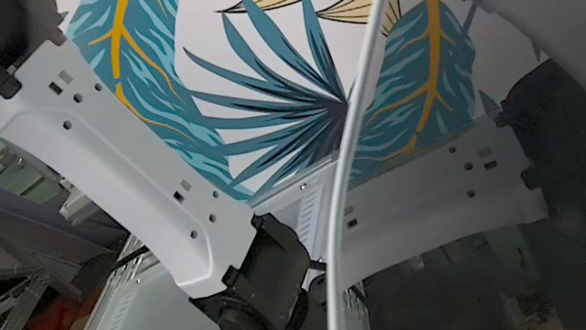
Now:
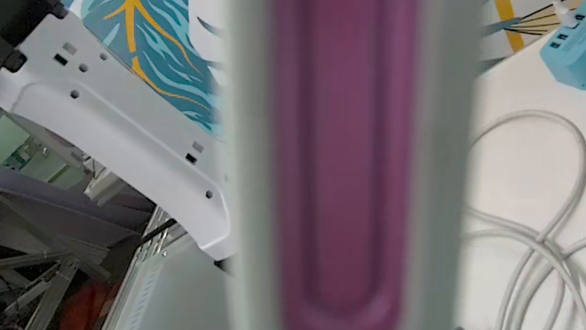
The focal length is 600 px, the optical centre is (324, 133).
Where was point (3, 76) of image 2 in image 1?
out of view
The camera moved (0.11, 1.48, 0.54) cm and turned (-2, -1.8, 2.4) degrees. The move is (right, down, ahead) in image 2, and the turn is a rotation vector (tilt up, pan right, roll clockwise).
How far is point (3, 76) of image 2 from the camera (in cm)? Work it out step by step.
Match in image 1: out of view, so can't triangulate
Estimated depth ≈ 35.6 cm
